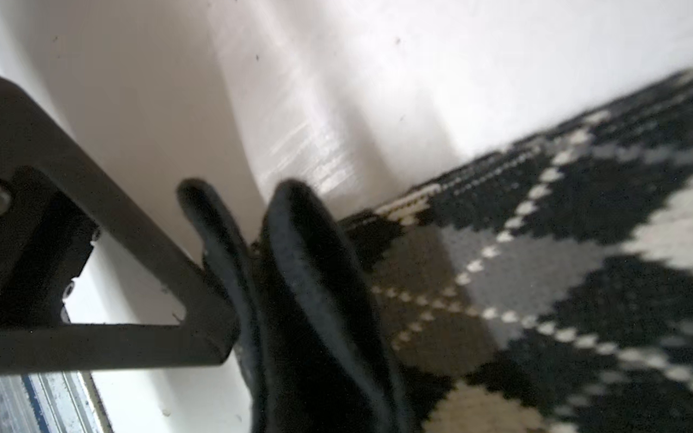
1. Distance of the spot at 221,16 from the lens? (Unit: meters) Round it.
Approx. 0.11m.
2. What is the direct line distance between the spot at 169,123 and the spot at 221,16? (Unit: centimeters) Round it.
Approx. 4cm.
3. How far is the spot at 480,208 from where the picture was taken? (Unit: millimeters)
Approx. 80mm.
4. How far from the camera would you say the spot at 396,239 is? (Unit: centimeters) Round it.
Approx. 9cm.
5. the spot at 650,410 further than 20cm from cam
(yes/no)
No.
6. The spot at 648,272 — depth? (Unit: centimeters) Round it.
Approx. 7cm.
